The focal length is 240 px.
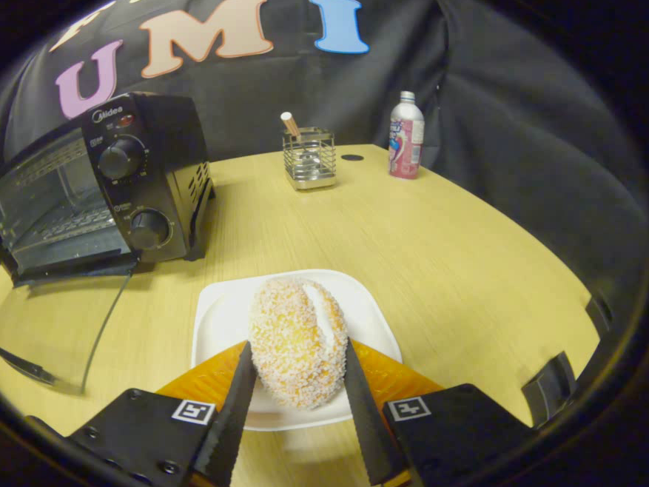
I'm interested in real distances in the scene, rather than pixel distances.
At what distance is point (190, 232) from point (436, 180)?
0.460 m

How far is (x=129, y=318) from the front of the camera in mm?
163

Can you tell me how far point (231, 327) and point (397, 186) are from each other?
376mm

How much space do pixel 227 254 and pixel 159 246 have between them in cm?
7.8

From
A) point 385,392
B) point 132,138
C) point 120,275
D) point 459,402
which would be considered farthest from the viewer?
point 120,275

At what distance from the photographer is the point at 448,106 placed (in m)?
0.634

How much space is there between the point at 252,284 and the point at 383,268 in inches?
5.08

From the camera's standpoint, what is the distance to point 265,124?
585 mm

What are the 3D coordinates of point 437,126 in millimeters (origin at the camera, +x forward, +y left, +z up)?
(710, -420, 484)

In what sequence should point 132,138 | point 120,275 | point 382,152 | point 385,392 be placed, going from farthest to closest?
point 382,152 > point 120,275 > point 132,138 > point 385,392

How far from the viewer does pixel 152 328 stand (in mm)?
161

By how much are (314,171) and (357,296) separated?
0.891ft

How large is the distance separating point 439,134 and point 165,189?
0.888 meters

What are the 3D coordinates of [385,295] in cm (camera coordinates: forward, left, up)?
(20.9, -5.6, -5.3)

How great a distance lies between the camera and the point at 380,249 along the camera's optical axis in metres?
0.266

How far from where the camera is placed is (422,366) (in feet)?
0.483

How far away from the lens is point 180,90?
435 millimetres

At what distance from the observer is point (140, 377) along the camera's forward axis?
118mm

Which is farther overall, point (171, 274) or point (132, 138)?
point (171, 274)

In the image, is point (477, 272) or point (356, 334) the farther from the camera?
point (477, 272)

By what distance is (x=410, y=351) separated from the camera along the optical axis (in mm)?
159

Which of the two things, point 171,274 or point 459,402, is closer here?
point 459,402

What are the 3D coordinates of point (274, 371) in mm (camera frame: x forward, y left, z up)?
(104, 23, -74)
